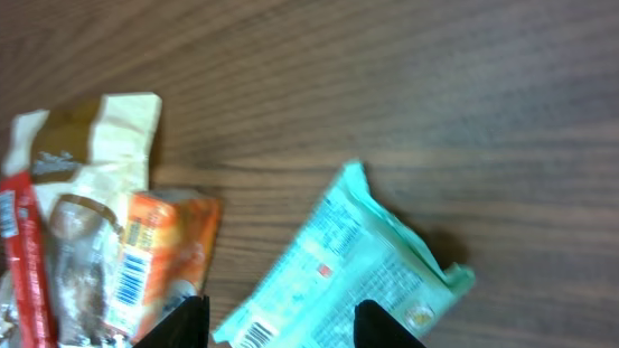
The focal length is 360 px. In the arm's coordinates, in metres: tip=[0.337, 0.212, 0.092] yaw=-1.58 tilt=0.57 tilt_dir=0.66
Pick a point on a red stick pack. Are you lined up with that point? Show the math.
Red stick pack: pixel (15, 198)
Where the gripper would land: (345, 262)
Error right in the picture ≈ -0.228 m
Error up in the picture ≈ 0.024 m
Picture right, in the arm's axes = (cos(yaw), sin(yaw)) = (cos(-1.58), sin(-1.58)) = (-0.009, -1.000)
Picture up, in the arm's axes = (-sin(yaw), cos(yaw)) = (1.000, -0.009)
Move = error right × picture right + error up × picture up = -0.228 × (-0.009, -1.000) + 0.024 × (1.000, -0.009) = (0.026, 0.228) m
New position = tip + move = (0.337, 0.212) + (0.026, 0.228) = (0.363, 0.440) m
Length of the move = √(0.026² + 0.228²) = 0.229 m
Lined up (within 0.02 m)? 0.229 ≥ 0.02, so no
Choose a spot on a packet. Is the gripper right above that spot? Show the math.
Packet: pixel (169, 235)
Where the gripper would land: (345, 262)
Error right in the picture ≈ -0.085 m
Error up in the picture ≈ 0.009 m
Picture right, in the arm's axes = (cos(yaw), sin(yaw)) = (cos(-1.58), sin(-1.58)) = (-0.009, -1.000)
Picture up, in the arm's axes = (-sin(yaw), cos(yaw)) = (1.000, -0.009)
Move = error right × picture right + error up × picture up = -0.085 × (-0.009, -1.000) + 0.009 × (1.000, -0.009) = (0.010, 0.085) m
New position = tip + move = (0.337, 0.212) + (0.010, 0.085) = (0.347, 0.297) m
Length of the move = √(0.010² + 0.085²) = 0.086 m
Lined up (within 0.02 m)? 0.086 ≥ 0.02, so no
